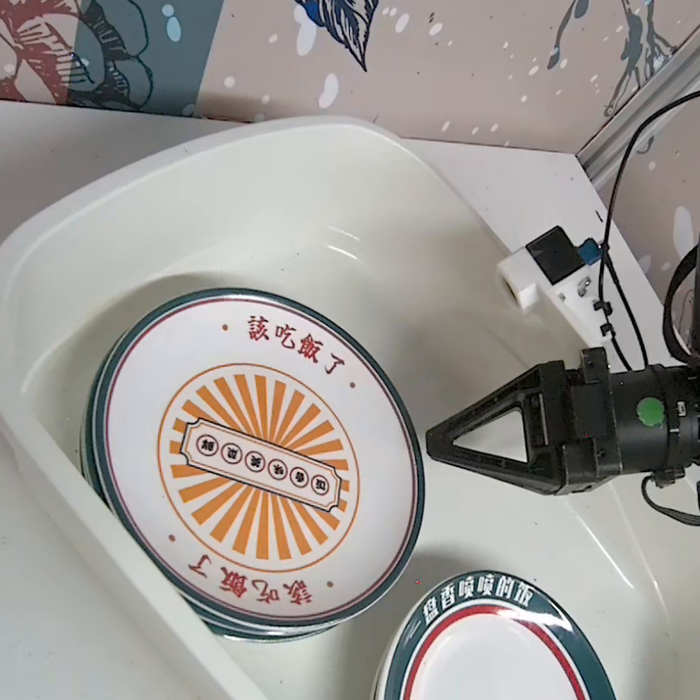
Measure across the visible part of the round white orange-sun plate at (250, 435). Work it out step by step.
True size: about 18.1 cm
Opposite edges: (144, 318), (377, 596)
Apparent size = sqrt((377 - 144)^2 + (596 - 318)^2) = 363 px
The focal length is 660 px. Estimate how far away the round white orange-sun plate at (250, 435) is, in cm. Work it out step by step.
Distance from the camera = focal length * true size / apparent size = 660 * 18.1 / 363 = 32.9 cm
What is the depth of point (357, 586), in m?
0.349
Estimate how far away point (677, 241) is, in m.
0.833
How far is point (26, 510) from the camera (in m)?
0.296
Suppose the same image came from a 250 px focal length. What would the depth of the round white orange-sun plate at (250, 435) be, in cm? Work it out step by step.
Distance from the camera = focal length * true size / apparent size = 250 * 18.1 / 363 = 12.5 cm
